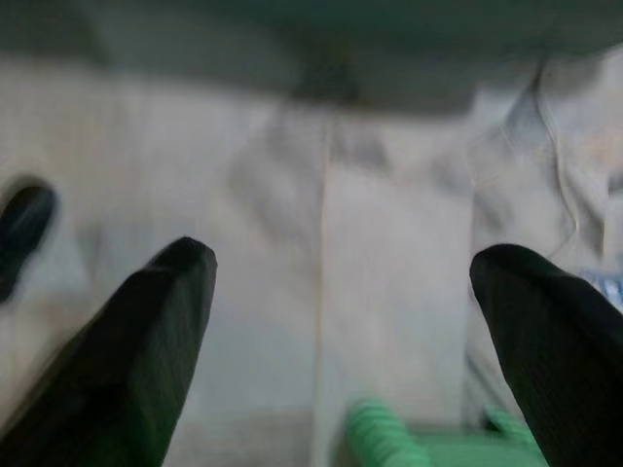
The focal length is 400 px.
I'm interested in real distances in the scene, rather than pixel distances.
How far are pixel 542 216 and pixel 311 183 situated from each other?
48.5 centimetres

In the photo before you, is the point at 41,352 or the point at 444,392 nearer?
the point at 41,352

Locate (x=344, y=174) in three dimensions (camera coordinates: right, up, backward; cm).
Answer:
(5.6, 9.7, -68.5)

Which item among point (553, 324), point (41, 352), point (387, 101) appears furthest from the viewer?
point (387, 101)

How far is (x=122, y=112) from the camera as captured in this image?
0.600m

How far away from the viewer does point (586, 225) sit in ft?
2.685

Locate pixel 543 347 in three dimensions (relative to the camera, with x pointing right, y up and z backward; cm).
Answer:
(4.3, -2.2, -7.3)

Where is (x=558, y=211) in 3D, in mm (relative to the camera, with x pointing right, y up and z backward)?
(503, 39, -801)

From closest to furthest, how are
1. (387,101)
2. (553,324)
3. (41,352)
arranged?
(553,324) → (41,352) → (387,101)

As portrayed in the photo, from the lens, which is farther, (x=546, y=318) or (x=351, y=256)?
(x=351, y=256)

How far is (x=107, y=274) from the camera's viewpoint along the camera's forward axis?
1.985 feet

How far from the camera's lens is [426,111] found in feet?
2.398

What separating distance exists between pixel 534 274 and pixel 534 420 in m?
0.028

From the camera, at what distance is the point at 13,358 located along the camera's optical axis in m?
0.584

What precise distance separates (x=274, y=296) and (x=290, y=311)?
0.131 feet

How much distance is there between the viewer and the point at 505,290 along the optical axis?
8.6 cm

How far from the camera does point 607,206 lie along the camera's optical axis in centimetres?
82.9

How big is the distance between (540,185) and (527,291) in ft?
2.729

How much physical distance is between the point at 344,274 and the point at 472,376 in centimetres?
34.0

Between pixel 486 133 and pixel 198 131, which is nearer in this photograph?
pixel 198 131

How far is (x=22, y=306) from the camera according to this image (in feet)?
1.907

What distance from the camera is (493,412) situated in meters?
0.776

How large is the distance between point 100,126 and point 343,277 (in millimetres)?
456
